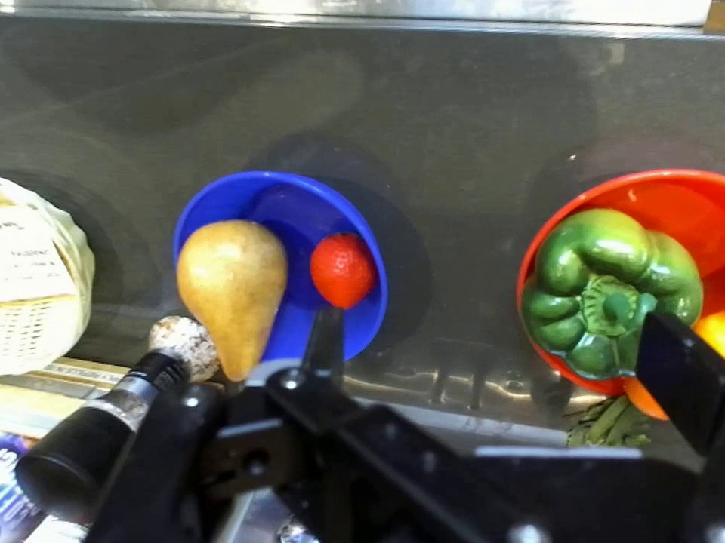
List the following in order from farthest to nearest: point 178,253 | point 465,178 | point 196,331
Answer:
point 196,331 → point 178,253 → point 465,178

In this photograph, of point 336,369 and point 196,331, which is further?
point 196,331

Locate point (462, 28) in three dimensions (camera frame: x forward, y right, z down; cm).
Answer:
(28.9, 5.3, -12.8)

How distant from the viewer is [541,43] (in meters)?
0.28

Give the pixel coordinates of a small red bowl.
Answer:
(709, 197)

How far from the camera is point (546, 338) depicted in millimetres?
263

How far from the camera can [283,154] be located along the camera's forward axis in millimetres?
349

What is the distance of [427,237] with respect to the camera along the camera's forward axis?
1.151 ft

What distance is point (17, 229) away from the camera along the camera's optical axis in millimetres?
430

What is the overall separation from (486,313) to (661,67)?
0.574 ft

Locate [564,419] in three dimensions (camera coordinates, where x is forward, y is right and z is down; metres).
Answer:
(0.392, 0.146, 0.107)

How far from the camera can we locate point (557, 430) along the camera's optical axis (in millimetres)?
398

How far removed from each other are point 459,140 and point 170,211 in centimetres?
20.8

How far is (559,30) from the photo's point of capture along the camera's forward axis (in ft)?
0.91

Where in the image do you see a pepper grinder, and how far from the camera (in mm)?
[112, 421], 354 mm

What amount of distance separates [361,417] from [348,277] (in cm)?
23.2

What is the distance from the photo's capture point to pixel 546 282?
0.849 ft

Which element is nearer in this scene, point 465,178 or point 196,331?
point 465,178

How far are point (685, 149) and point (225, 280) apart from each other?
0.862 ft

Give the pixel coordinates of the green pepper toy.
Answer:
[606,241]
